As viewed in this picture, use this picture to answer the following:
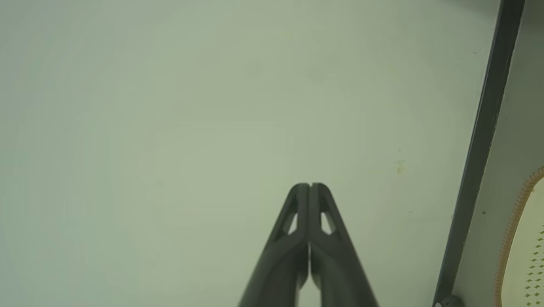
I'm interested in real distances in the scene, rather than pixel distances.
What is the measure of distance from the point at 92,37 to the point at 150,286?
0.551 m

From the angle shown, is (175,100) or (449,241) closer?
(175,100)

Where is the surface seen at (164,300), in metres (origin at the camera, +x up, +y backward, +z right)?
(-0.369, -0.817, -0.269)

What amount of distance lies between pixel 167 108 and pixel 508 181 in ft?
2.280

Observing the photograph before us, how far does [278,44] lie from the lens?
0.576 meters

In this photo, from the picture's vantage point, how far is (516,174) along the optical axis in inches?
22.72

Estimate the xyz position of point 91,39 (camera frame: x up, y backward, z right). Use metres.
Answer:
(0.181, -0.573, -0.286)

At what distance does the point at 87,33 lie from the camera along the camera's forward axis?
570mm

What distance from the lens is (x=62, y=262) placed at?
75.2cm

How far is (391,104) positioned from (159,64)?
0.426 meters

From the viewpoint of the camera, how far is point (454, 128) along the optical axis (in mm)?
635

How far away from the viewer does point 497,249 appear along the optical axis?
0.633 m

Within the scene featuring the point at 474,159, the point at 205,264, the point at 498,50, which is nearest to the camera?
the point at 498,50

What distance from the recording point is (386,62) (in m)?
0.584

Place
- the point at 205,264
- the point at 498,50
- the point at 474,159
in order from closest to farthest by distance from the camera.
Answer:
the point at 498,50
the point at 474,159
the point at 205,264

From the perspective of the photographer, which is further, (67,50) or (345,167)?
(345,167)

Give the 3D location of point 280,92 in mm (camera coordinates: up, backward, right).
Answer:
(112, -612, 17)

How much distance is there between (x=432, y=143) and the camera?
64.8 cm

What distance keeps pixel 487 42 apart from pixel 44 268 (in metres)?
1.038

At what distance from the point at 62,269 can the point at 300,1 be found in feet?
2.476

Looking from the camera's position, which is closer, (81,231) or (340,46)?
(340,46)

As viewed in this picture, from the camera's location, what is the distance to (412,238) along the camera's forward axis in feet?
2.481

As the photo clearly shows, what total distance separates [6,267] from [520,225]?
39.79 inches
